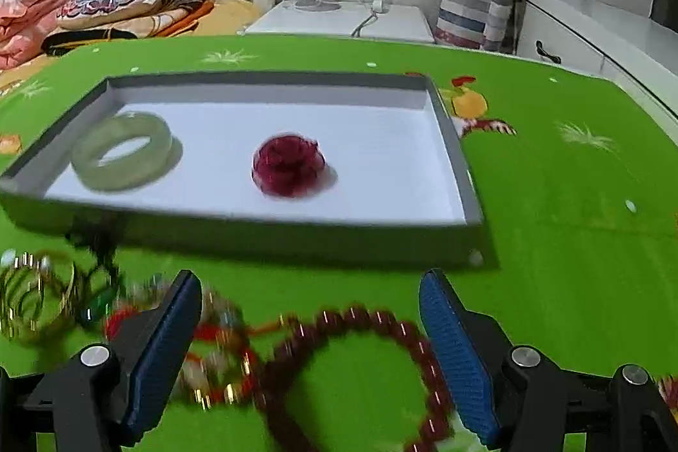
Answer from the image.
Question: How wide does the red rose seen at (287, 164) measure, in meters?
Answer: about 0.044 m

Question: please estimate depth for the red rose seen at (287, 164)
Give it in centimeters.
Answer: about 23.8 cm

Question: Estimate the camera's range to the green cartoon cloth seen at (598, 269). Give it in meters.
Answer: about 0.182 m

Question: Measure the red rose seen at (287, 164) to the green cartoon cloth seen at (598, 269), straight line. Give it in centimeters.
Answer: about 19.9 cm

